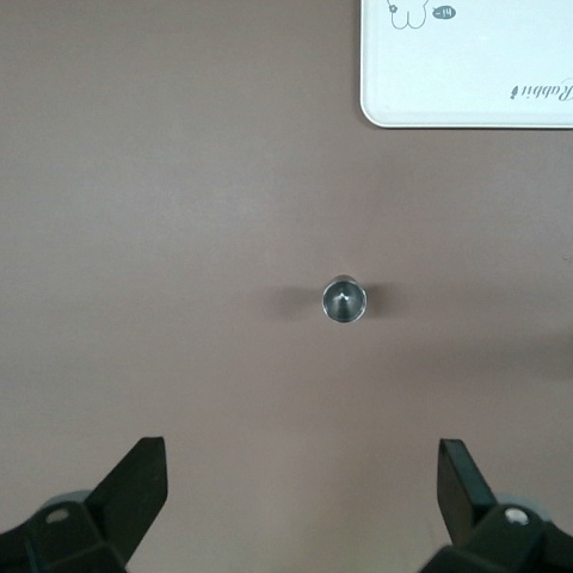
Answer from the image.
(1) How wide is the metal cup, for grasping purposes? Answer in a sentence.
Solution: I'd put it at 5.5 cm.
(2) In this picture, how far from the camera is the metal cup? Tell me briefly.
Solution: 54.5 cm, roughly.
